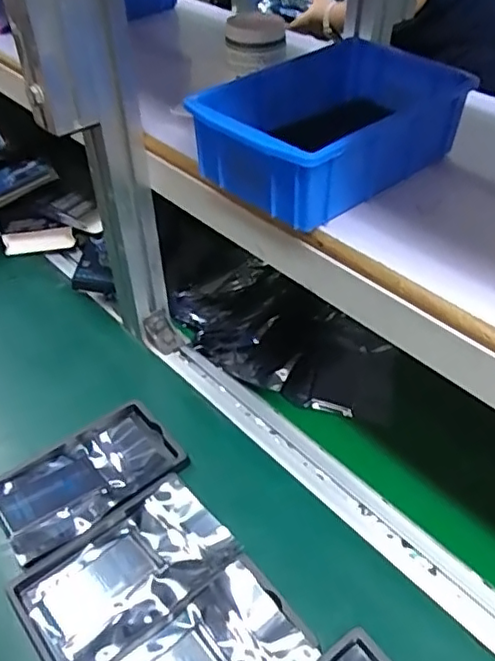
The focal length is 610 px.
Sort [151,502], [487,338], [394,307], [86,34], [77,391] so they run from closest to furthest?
[487,338] → [394,307] → [86,34] → [151,502] → [77,391]

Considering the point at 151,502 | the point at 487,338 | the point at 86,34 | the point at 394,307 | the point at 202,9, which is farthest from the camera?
the point at 202,9

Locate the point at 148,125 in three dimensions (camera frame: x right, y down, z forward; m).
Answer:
(-0.089, -0.184, 0.552)

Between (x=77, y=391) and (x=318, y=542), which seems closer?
(x=318, y=542)

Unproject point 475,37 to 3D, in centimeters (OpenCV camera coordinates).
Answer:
(34.1, -43.7, 91.5)

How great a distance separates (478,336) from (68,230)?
58.0 cm

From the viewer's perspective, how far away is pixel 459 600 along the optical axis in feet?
1.54

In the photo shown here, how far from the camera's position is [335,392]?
0.61m

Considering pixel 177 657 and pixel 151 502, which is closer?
pixel 177 657

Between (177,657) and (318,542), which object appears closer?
(177,657)

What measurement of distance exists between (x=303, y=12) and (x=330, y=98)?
2.286 ft

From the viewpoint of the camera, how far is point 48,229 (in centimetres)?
79.8

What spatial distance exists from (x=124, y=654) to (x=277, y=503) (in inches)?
6.59

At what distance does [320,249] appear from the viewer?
43.3 cm

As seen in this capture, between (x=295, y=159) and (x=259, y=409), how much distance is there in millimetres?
290

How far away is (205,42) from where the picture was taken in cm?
82.0

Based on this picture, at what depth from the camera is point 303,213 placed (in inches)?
16.42

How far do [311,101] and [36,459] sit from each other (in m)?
0.40

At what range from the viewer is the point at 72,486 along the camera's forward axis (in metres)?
0.53

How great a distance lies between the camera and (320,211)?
1.390 feet

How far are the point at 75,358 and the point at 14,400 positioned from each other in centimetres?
7.8

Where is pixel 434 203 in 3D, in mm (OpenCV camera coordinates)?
(144, -98, 470)

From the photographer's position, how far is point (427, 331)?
0.40m
